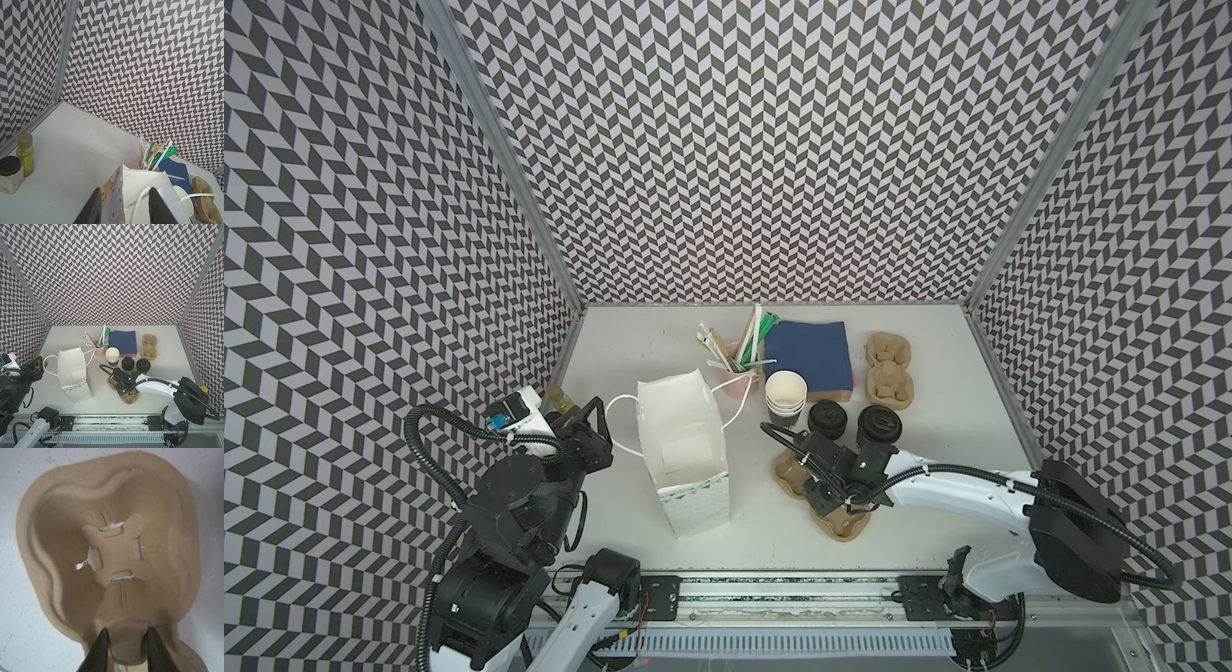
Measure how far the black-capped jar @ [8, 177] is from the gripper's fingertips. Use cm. about 33.7 centimetres
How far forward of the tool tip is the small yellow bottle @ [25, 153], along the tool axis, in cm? about 19.0 centimetres
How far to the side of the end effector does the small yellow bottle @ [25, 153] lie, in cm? left: 24.6 centimetres
